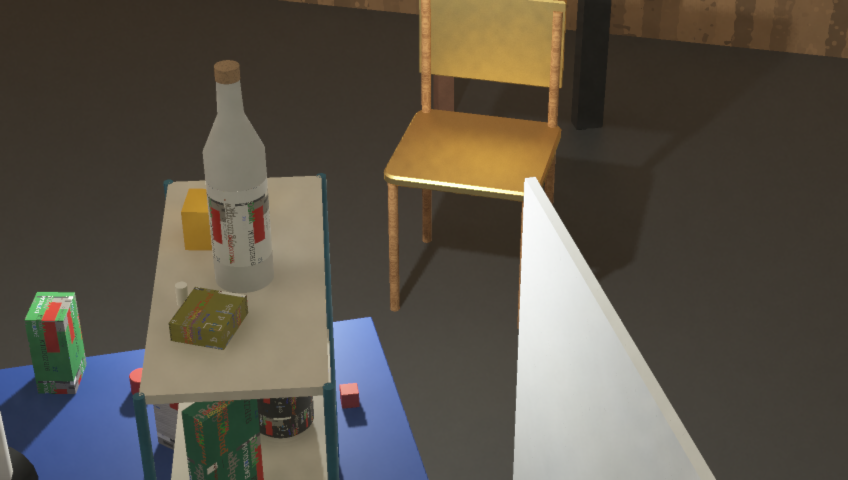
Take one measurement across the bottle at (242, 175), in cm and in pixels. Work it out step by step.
True span ≈ 7.4 cm
Edges: (205, 178), (266, 174)
Apparent span = √((266 - 205)² + (178 - 174)²) = 61 px
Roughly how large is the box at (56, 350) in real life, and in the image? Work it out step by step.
True span ≈ 18.1 cm
Edges: (47, 292), (63, 393)
Apparent span = √((63 - 47)² + (393 - 292)²) = 102 px
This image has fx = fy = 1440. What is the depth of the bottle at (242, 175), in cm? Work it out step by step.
Distance = focal length · true span / apparent span = 1440 · 7.4 / 61 = 174.7 cm
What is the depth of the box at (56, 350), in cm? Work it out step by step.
Distance = focal length · true span / apparent span = 1440 · 18.1 / 102 = 255.5 cm
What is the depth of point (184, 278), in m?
1.87
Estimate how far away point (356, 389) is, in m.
2.50
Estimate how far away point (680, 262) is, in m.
4.44
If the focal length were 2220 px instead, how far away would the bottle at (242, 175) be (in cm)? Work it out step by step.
Distance = focal length · true span / apparent span = 2220 · 7.4 / 61 = 269.3 cm
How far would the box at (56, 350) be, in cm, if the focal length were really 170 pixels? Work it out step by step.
Distance = focal length · true span / apparent span = 170 · 18.1 / 102 = 30.2 cm
